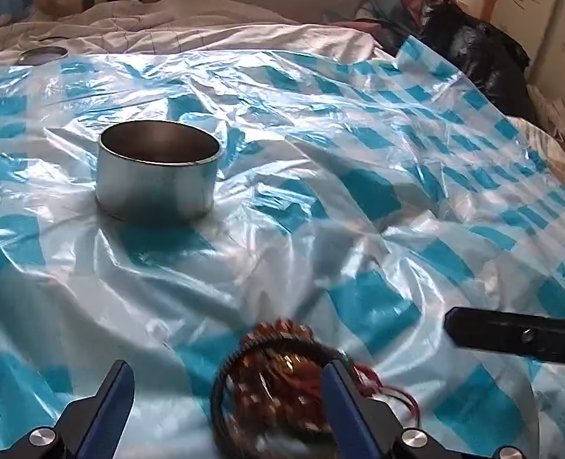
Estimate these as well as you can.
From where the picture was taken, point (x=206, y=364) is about 172 millimeters away.
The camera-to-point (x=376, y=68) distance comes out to 865 millimeters.
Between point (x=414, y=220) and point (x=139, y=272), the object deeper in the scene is point (x=414, y=220).
